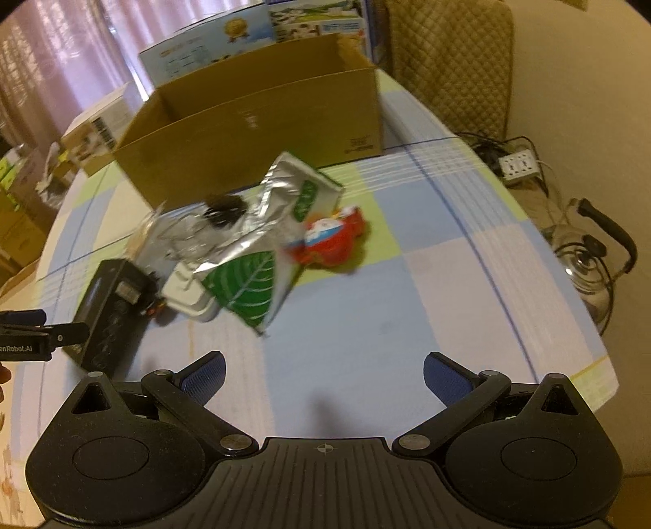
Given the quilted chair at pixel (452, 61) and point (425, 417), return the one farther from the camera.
I think the quilted chair at pixel (452, 61).
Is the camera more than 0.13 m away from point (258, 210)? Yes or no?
Yes.
